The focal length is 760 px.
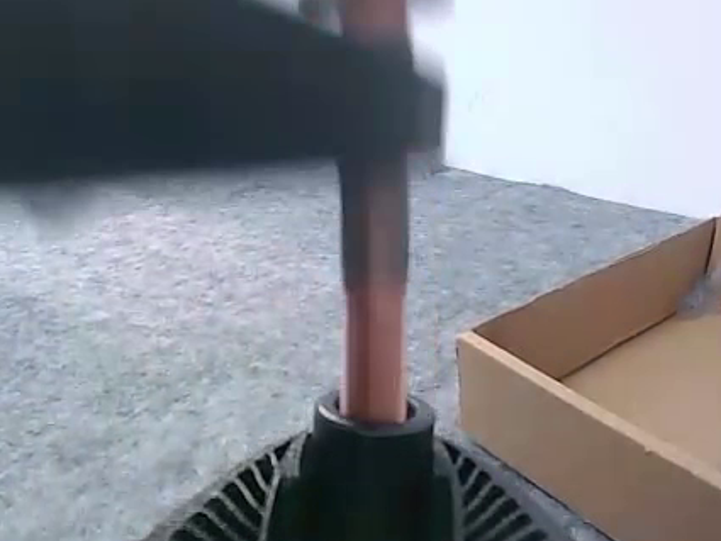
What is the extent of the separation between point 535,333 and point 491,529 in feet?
0.592

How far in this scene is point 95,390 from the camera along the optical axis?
31.2cm

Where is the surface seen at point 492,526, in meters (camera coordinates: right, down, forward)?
(0.017, 0.034, 0.098)

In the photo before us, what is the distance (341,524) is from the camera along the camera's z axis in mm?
114

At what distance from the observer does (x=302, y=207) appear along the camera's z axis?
49.2cm

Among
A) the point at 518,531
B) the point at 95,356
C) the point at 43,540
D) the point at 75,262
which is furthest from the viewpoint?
the point at 75,262

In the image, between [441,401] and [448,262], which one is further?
[448,262]

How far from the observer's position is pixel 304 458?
0.119 meters

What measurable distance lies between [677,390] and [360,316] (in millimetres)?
210

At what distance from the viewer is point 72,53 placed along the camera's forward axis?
7.7 cm

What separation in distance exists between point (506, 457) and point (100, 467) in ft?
0.451

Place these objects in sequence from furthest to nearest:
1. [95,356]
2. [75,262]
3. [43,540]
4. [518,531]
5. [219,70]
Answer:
[75,262] → [95,356] → [43,540] → [518,531] → [219,70]

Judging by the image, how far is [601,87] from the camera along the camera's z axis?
0.450m

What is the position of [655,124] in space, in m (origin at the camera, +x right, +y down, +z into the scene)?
(0.171, -0.085, 0.435)

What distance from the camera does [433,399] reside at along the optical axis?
11.35 inches

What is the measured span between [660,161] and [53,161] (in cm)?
42.0

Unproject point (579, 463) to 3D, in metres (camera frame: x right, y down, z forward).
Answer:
(0.063, 0.056, 0.216)

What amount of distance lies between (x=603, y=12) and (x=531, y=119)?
7.9cm

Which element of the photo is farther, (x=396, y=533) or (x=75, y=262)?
(x=75, y=262)

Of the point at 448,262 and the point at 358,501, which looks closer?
the point at 358,501

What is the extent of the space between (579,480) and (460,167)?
35.0 centimetres

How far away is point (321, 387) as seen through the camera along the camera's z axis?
0.301 meters

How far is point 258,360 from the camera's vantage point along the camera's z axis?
32.3cm
